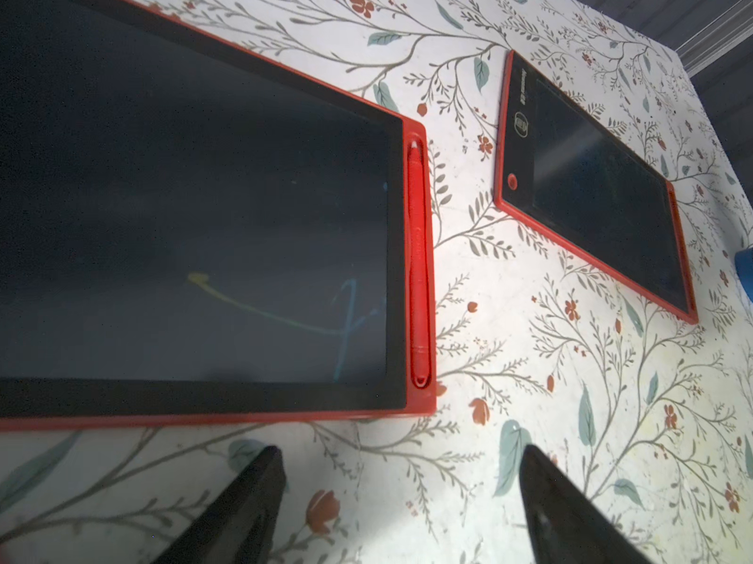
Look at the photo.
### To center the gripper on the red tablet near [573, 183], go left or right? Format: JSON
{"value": "right"}

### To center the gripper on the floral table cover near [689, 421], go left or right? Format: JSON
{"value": "right"}

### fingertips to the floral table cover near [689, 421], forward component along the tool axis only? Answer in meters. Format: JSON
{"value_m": 0.097}

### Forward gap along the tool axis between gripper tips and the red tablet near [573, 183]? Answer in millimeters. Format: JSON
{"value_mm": 177}

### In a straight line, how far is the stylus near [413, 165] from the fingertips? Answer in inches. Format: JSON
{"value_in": 5.1}

